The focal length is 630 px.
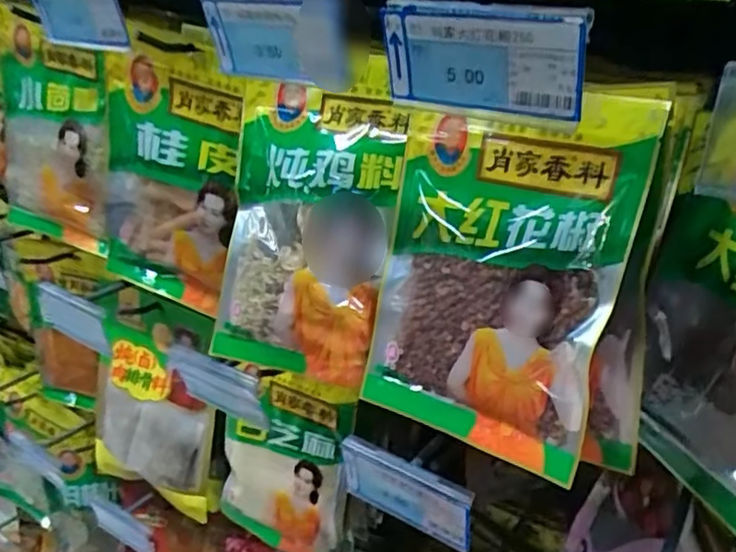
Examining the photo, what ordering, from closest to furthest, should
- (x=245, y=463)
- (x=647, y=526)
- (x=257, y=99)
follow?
(x=257, y=99)
(x=647, y=526)
(x=245, y=463)

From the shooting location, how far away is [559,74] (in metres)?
0.230

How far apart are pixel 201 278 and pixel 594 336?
0.312m

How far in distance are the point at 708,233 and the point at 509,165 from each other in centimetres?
11.0

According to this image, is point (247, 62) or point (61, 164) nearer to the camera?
point (247, 62)

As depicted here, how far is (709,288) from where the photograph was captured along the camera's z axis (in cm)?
31.7

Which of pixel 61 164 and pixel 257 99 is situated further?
pixel 61 164

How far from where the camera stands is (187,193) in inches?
18.60

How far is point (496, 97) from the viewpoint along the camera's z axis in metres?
0.251

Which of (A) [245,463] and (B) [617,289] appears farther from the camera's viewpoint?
(A) [245,463]

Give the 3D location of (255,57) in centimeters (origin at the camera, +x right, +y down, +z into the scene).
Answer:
(-5.7, -11.0, 32.1)

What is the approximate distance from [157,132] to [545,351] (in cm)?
33.0

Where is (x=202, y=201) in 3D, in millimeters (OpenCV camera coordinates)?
(-120, -55, 466)

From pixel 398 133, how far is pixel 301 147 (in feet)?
0.194

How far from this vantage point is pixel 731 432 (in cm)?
31.2

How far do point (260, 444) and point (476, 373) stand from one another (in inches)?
10.64

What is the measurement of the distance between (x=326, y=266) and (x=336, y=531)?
25.2cm

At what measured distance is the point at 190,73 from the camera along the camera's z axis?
44.1cm

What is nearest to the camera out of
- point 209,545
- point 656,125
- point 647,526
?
point 656,125

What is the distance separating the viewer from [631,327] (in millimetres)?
288

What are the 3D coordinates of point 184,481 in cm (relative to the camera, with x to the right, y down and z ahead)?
(-17.2, 19.3, 59.9)

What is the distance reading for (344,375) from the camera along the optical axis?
0.371 metres

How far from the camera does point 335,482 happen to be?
1.639 ft
